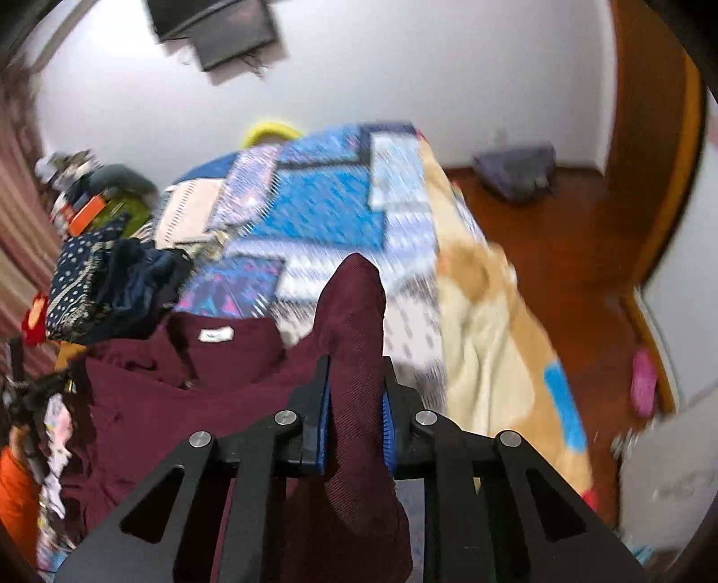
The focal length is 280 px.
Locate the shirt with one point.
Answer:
(355, 323)

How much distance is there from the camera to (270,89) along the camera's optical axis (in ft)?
3.491

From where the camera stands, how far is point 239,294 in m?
0.386

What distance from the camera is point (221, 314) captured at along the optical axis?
1.218 feet

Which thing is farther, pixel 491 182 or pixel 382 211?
pixel 491 182

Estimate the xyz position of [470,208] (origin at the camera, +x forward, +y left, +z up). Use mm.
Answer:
(1199, -585, 431)

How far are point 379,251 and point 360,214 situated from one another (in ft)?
0.391

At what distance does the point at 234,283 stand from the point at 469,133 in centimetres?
149.1

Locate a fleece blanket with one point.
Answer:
[494, 323]

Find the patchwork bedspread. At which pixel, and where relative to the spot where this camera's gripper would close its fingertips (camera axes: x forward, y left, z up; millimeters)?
(323,202), offset (422, 54, 234)

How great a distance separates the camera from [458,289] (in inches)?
11.30

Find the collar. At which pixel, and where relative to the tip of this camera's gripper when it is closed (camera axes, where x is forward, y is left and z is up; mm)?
(216, 337), offset (207, 179, -17)

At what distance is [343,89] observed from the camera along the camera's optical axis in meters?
1.093

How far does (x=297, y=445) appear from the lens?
67mm

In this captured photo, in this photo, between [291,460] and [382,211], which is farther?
[382,211]

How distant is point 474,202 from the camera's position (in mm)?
1214

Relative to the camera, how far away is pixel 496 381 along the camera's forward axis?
0.729ft

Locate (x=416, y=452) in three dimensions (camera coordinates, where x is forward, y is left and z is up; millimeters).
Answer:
(64, -18, -42)

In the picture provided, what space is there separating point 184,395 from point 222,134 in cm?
148.7

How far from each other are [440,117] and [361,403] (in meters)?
1.556
